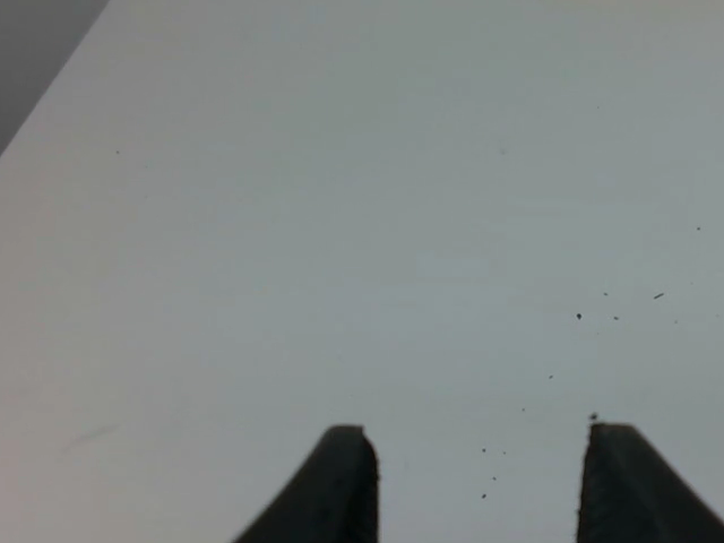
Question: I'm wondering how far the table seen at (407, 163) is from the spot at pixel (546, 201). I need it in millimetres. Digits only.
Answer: 61

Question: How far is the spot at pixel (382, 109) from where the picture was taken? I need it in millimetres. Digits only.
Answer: 417

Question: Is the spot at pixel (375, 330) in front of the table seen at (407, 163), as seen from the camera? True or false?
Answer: True.

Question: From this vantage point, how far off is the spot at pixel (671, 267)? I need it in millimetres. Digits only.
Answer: 315

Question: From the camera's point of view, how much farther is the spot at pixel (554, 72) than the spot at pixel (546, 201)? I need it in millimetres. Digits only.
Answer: 55

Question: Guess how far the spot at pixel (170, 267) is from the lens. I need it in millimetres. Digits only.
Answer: 376

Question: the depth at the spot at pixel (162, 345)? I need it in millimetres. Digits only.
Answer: 347

